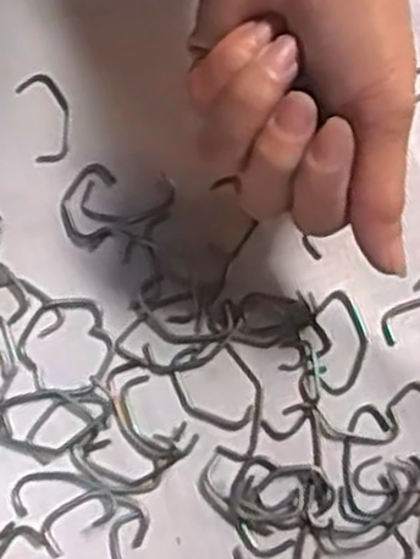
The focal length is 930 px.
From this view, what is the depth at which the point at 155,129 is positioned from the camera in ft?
1.186

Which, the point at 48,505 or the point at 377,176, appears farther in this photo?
the point at 48,505

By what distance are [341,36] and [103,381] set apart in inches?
6.00

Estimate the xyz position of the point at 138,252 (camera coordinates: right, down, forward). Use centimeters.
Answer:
(-2.7, -1.1, 35.3)

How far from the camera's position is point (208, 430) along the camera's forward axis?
337 millimetres

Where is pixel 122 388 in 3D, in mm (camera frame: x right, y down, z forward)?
(-32, 39, 342)

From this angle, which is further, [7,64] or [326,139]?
[7,64]

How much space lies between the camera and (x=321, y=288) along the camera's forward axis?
0.344 m

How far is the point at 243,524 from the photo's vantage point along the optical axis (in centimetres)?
32.9

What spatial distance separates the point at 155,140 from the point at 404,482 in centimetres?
15.7

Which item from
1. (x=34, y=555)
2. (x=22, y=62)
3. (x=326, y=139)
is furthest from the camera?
(x=22, y=62)

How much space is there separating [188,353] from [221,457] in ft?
0.128

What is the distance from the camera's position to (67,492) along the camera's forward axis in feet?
1.103

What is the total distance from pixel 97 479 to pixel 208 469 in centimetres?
3.9

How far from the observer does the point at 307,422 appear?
1.101 feet

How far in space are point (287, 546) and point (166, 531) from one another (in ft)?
0.139

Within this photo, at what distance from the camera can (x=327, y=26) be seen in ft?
0.895

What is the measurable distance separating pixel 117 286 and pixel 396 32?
0.142 metres

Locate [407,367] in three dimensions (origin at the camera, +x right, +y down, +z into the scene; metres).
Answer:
(0.071, 0.032, 0.336)

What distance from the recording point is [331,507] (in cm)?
32.7

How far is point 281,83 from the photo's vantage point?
10.96 inches

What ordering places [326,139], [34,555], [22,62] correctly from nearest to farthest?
[326,139]
[34,555]
[22,62]

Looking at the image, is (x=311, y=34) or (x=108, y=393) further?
(x=108, y=393)
